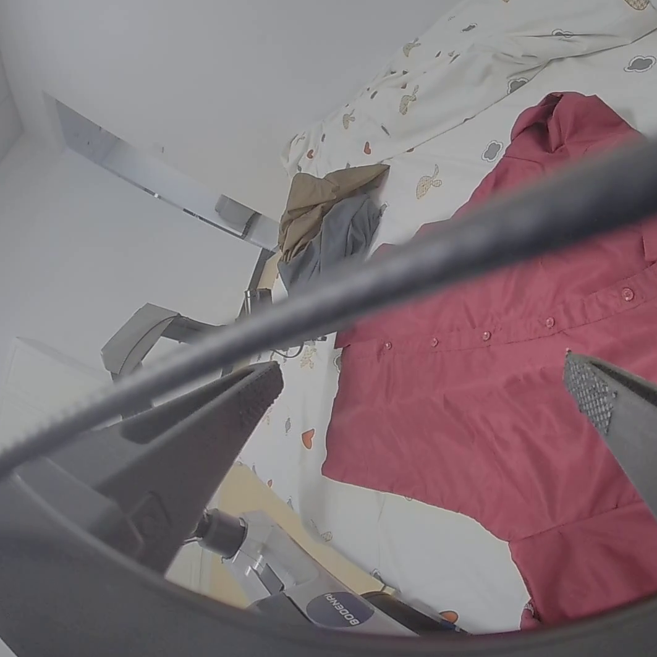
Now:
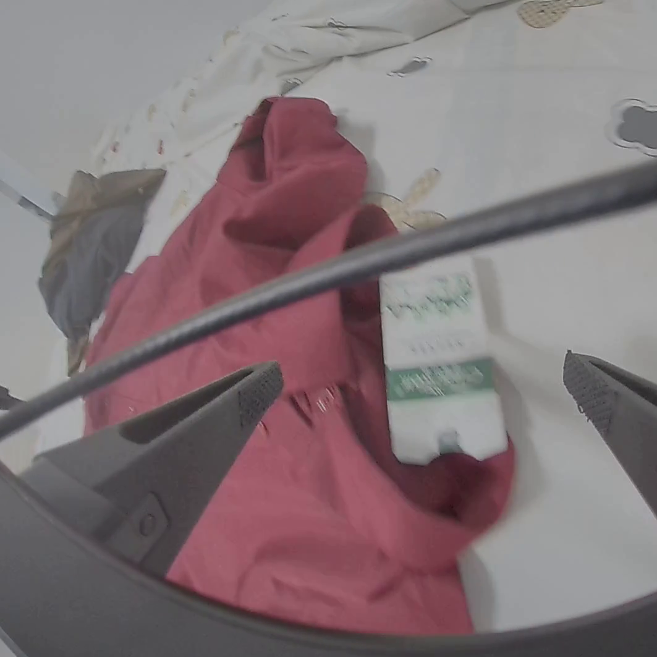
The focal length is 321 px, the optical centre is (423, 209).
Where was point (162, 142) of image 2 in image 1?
[369, 144]
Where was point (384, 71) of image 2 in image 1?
[618, 68]
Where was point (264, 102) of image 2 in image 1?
[551, 96]
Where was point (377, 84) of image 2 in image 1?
[616, 79]
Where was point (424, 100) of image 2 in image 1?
out of view
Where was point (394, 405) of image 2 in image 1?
out of view
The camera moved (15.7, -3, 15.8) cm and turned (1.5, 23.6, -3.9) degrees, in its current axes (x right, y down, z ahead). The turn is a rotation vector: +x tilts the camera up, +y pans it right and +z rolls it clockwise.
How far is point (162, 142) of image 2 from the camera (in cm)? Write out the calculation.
Same point in image 1: (369, 144)
Lens distortion: too large to triangulate
Depth by eye ≈ 73.6 cm
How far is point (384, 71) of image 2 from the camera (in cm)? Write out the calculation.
Same point in image 1: (618, 68)
Lens distortion: too large to triangulate
Depth by eye ≈ 34.4 cm
